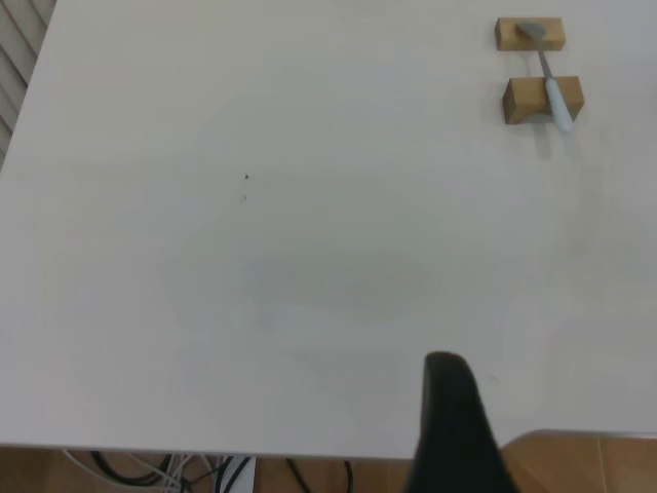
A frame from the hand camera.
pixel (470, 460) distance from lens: 3.4 inches.
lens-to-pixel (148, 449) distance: 17.5 inches.
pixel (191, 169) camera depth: 21.4 inches.
